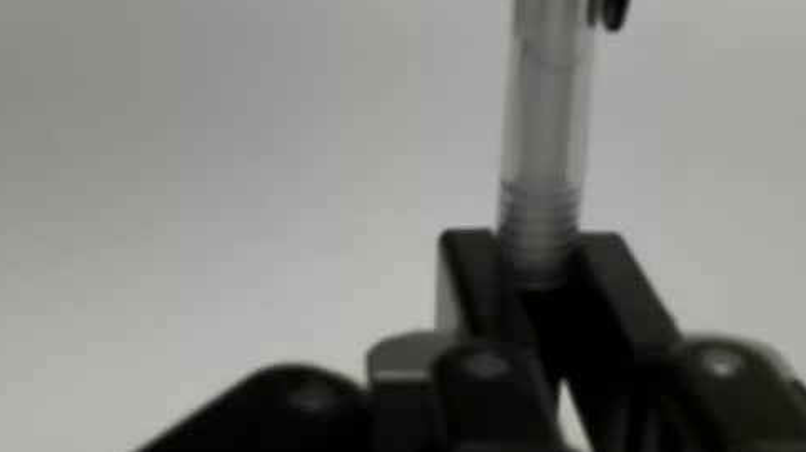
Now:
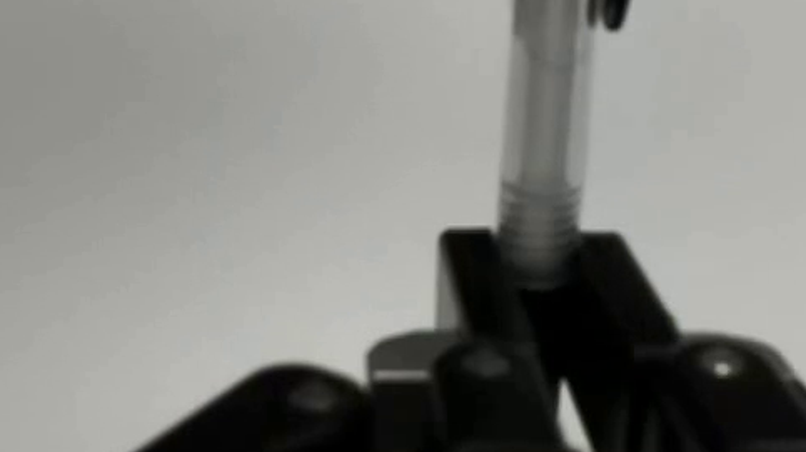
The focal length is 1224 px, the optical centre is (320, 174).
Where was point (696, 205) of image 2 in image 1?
[761, 53]
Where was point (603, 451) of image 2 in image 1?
on the gripper
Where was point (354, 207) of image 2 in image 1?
[439, 106]
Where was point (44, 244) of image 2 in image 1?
[171, 183]
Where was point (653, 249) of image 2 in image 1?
[722, 103]
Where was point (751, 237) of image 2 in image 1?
out of view
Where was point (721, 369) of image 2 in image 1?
on the gripper
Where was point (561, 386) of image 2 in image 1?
on the gripper
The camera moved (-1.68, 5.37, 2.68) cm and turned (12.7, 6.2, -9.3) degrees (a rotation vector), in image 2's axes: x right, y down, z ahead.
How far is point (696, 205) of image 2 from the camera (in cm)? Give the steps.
Same point in image 1: (761, 53)
Lens distortion: small
With the camera's turn undone = (761, 53) rotated by (-12.7, -6.2, 9.3) degrees = (611, 385)
Parallax in y = 385 - 205 = 180 px
Pixels from centre = 385 - 174 = 211 px
Depth = (focal length * move down - pixels from centre * move ahead) / parallax = (1224 * 5.37 - 211 * 2.68) / 180 = (6572.88 - 565.48) / 180 = 6007.4 / 180 = 33.4 cm
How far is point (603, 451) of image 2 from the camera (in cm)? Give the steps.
Same point in image 1: it moves with the camera, so can't triangulate
Depth by eye ≈ 14.7 cm
